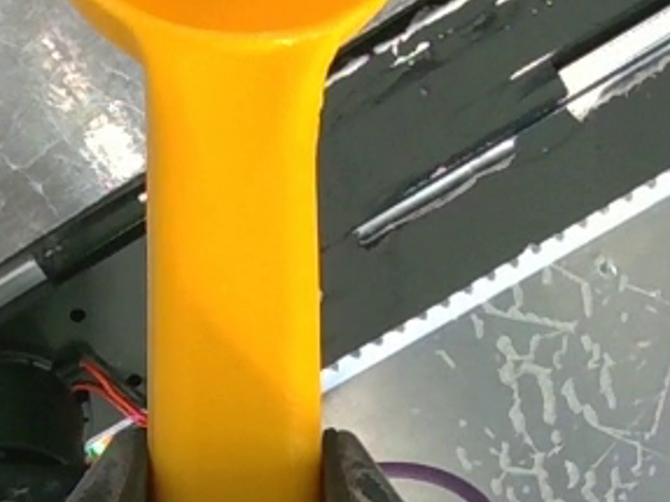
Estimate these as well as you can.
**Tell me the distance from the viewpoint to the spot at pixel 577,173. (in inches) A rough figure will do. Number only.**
17

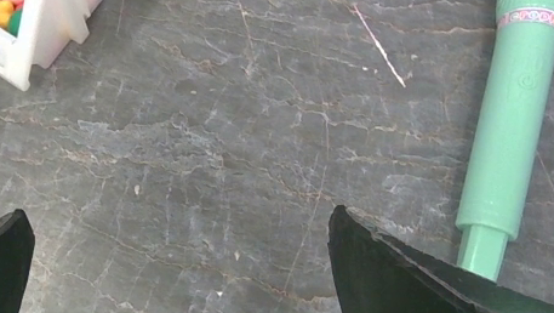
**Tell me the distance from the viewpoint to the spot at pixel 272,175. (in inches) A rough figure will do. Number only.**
13

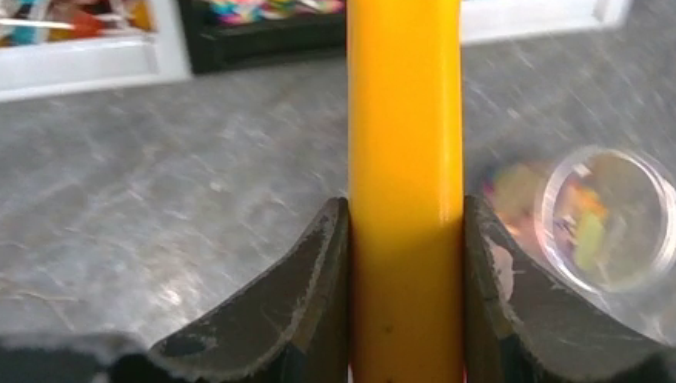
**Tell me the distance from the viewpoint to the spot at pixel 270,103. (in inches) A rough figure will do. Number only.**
15

